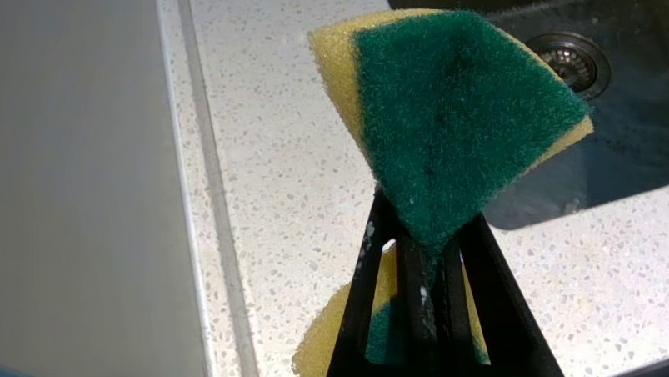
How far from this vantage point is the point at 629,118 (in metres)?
0.632

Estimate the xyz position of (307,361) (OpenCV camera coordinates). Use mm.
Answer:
(-14, 97, 300)

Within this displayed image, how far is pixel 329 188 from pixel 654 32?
58.4 cm

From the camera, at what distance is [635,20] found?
0.712 m

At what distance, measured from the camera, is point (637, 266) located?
1.002ft

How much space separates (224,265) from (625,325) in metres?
0.235

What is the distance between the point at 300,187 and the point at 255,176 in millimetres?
33

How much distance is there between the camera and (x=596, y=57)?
689 millimetres

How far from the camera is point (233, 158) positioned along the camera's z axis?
38.4 cm

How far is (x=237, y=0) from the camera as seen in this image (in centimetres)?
47.8

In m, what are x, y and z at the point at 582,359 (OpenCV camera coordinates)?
(0.136, 0.093, 0.281)

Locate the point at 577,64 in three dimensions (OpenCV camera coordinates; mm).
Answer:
(314, -159, 684)

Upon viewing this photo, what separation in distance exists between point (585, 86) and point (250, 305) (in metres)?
0.533

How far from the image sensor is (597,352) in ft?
0.925

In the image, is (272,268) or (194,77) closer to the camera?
(272,268)

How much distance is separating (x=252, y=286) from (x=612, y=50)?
0.601 metres

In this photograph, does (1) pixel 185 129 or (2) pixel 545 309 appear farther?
(1) pixel 185 129

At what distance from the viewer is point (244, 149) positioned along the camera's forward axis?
0.387 metres

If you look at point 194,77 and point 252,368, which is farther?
point 194,77

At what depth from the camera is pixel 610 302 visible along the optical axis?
11.65 inches

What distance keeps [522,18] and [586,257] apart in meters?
0.503
